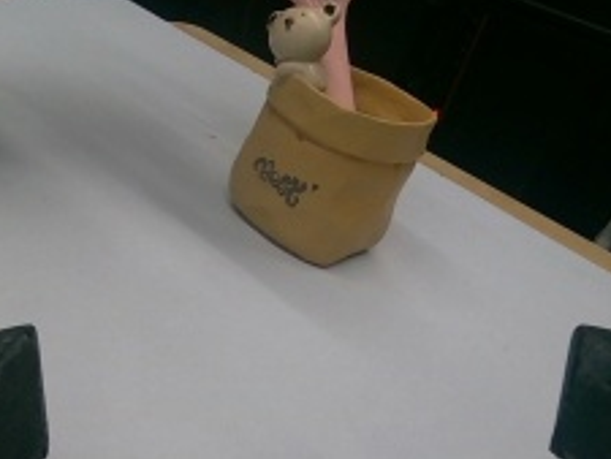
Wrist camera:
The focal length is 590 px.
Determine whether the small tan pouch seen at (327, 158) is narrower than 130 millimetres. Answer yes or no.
yes
